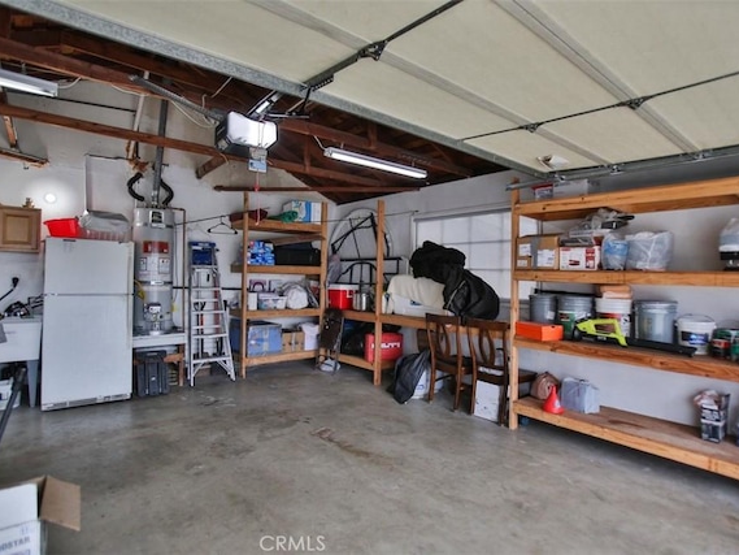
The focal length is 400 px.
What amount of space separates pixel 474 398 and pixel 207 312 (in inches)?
148

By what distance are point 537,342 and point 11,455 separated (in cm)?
442

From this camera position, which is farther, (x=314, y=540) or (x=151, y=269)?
(x=151, y=269)

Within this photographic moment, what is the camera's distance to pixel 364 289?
19.8ft

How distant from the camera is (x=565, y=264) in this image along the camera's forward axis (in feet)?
11.5

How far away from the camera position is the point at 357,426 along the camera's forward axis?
3869mm

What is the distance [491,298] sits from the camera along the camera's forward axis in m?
4.52

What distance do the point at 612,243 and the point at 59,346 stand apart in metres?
5.45

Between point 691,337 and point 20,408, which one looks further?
point 20,408

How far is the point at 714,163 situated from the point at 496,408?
286cm

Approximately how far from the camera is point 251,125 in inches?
111

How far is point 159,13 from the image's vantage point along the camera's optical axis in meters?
1.68

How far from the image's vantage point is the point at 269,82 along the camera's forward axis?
7.47 feet

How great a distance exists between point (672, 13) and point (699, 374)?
2.37 meters

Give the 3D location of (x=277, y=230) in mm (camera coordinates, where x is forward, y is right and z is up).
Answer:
(6369, -1434, 733)

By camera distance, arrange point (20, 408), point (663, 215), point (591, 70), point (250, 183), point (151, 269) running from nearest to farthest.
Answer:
point (591, 70), point (663, 215), point (20, 408), point (151, 269), point (250, 183)

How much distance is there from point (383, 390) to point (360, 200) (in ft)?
11.0

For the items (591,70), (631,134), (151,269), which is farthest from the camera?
(151,269)

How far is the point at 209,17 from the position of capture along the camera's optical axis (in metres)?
1.70

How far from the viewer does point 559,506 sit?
2558 mm

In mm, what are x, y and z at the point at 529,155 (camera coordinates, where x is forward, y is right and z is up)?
(3440, 1382, 1054)

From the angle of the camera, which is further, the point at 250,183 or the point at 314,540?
the point at 250,183

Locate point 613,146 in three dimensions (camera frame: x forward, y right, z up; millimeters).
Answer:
(3049, 1882, 1010)
